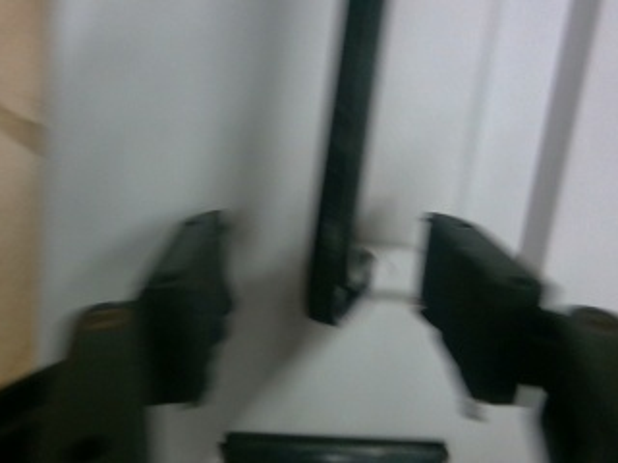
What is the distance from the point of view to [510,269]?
0.076 meters

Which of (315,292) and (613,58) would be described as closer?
(315,292)

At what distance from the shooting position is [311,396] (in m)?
0.125

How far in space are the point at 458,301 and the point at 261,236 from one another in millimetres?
54

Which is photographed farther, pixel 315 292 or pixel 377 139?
pixel 377 139

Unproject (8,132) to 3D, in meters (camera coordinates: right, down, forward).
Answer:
(-0.093, -0.031, 0.124)

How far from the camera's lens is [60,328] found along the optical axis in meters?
0.109

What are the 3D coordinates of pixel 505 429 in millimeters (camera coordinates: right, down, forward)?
(62, 63, 135)

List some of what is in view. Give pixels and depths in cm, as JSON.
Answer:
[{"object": "handle", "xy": [344, 145], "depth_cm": 7.1}]

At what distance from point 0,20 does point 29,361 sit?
0.354 feet

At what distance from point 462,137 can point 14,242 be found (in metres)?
0.142

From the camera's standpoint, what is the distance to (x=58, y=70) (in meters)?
0.101

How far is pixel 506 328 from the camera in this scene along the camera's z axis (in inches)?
2.81

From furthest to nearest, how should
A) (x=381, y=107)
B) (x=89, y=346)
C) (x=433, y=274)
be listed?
(x=381, y=107), (x=433, y=274), (x=89, y=346)

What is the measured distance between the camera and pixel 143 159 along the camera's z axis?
0.107 meters

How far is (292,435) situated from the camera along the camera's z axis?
126 mm

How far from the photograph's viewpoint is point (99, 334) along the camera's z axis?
0.206 ft

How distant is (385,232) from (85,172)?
8.3 cm
